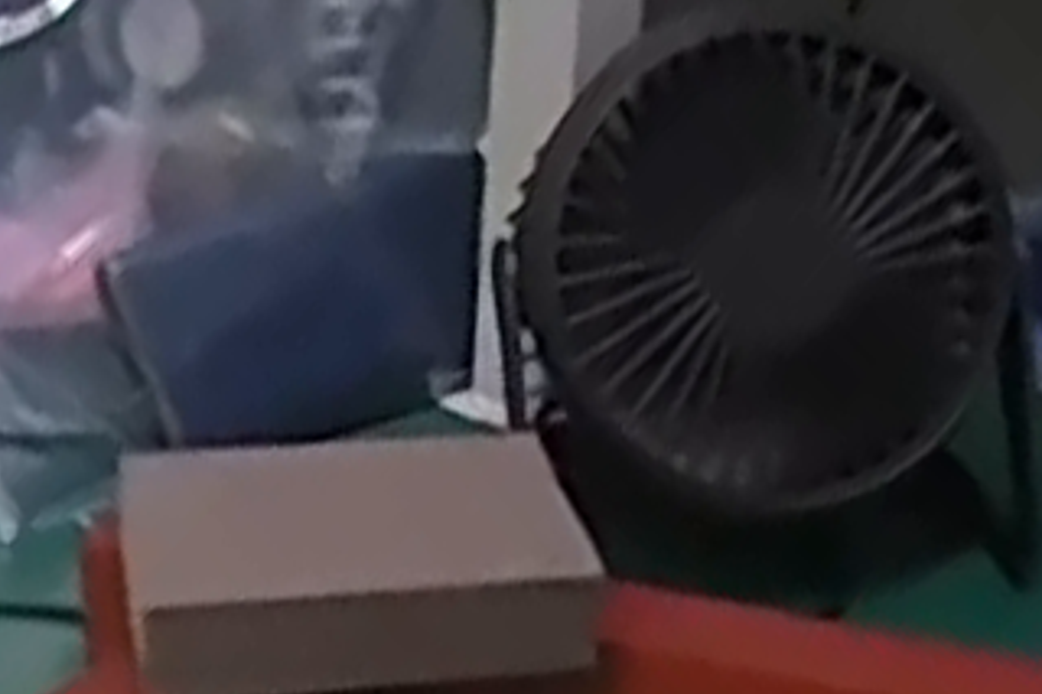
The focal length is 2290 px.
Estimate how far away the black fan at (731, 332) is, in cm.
60.1
